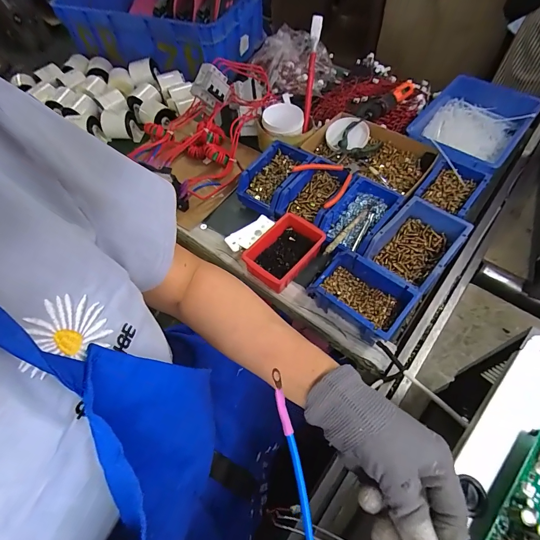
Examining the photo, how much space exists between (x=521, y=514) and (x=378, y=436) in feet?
0.375

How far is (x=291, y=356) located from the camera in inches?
11.57

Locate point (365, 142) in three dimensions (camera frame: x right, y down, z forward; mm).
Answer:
(226, -304, 790)

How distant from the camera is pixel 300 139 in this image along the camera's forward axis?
77.2 cm

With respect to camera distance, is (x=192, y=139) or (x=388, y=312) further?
(x=192, y=139)

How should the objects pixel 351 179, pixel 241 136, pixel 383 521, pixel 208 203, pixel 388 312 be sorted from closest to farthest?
pixel 383 521, pixel 388 312, pixel 351 179, pixel 208 203, pixel 241 136

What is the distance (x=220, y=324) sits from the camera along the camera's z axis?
332mm

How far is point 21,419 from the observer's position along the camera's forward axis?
156 mm

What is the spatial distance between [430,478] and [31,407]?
264mm

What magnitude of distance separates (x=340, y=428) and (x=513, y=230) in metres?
0.656

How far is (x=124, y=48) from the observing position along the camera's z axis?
1.090 meters

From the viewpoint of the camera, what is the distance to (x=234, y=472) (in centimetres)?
39.0

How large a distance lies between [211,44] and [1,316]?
3.628ft

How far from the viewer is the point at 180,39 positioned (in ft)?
3.303

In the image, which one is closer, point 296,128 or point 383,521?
point 383,521

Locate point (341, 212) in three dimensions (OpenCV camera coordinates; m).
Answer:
(0.147, -0.119, 0.683)

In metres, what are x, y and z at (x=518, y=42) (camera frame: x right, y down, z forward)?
(0.760, -0.695, 1.015)

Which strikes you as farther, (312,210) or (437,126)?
(437,126)

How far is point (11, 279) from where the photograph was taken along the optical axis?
16.5cm

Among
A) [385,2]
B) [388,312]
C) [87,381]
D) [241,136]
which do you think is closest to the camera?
[87,381]

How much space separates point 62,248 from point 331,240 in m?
0.522

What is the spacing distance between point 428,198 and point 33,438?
70.7cm

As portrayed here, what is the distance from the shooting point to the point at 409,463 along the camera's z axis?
9.13 inches
